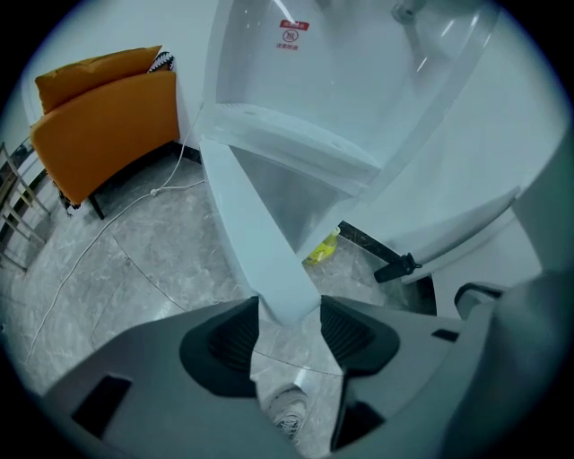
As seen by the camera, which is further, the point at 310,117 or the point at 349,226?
the point at 349,226

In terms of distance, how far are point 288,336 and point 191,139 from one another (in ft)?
3.388

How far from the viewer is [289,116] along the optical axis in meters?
0.151

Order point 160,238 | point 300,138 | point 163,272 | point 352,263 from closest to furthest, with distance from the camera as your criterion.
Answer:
point 300,138
point 163,272
point 160,238
point 352,263

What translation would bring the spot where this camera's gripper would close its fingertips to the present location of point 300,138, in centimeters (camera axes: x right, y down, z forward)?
(0.5, -14.7, 1.3)

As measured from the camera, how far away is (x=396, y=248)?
58.9 centimetres

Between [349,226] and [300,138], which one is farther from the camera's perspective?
[349,226]

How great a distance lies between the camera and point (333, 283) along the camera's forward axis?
524 mm

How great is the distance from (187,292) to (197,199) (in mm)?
416

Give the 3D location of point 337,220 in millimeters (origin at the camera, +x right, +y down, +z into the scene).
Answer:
(111, -19, 287)

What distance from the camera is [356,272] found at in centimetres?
58.8

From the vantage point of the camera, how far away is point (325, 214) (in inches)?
11.37

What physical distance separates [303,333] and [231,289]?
288mm

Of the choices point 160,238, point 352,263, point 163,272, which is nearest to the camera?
point 163,272

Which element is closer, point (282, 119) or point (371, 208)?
point (282, 119)

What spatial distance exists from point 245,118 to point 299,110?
73mm

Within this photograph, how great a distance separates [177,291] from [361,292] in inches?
28.62

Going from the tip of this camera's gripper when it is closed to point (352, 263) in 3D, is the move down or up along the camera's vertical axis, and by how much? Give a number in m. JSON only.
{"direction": "down", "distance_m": 0.110}

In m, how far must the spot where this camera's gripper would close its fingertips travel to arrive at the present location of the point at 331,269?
0.499

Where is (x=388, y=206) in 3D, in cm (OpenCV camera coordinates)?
(40.9, -9.3, 46.7)

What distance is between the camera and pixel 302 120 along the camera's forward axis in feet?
0.500

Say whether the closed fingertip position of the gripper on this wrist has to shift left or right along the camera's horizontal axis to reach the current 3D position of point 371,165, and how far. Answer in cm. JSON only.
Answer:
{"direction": "right", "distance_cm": 9.2}

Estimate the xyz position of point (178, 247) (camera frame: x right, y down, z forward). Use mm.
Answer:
(-407, 69, 422)

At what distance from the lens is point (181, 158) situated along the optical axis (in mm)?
692

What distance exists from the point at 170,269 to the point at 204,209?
289 mm

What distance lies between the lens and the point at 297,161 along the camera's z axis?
0.546ft

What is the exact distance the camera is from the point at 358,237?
0.643 m
